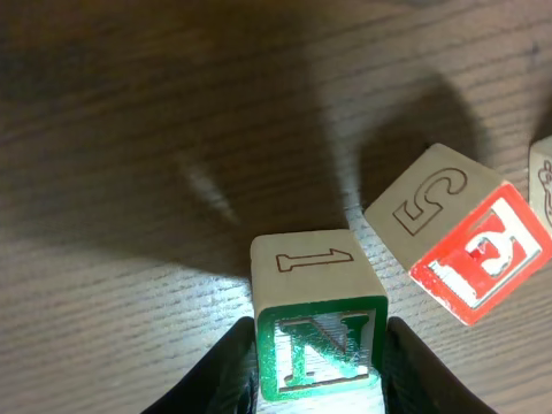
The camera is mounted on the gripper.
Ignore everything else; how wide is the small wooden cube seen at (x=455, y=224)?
roughly 0.029 metres
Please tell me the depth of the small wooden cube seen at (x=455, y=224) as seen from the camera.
Estimated at 0.081 metres.
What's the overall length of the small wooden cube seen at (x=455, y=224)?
Roughly 0.041 metres at its longest.
